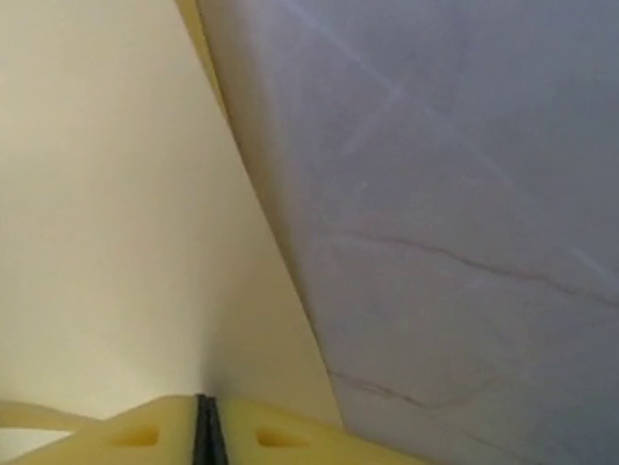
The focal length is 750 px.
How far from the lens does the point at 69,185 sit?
0.293 ft

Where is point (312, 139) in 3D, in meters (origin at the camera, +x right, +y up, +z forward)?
(0.000, 0.008, 0.068)

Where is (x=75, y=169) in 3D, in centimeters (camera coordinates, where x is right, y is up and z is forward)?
(-2.8, 0.7, 8.7)

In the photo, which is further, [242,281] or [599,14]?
[242,281]

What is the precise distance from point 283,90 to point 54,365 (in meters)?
0.068

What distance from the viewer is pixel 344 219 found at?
0.069 metres

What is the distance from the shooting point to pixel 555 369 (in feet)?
0.209

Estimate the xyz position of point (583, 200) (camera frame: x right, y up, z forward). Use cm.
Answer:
(1.9, 0.2, 5.6)

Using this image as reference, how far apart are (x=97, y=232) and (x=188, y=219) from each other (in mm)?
17

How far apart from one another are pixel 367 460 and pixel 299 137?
0.105ft

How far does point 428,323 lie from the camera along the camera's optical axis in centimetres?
6.9

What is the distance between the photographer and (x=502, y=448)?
70mm

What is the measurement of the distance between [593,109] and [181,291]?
50mm

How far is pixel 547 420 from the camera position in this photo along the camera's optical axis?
0.066m

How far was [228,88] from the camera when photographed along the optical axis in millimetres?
71

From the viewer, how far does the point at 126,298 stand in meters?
0.093

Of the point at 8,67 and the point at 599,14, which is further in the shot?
the point at 8,67

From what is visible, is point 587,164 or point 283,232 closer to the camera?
point 587,164

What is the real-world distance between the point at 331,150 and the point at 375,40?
0.011 meters

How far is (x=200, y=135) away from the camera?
7.4 centimetres
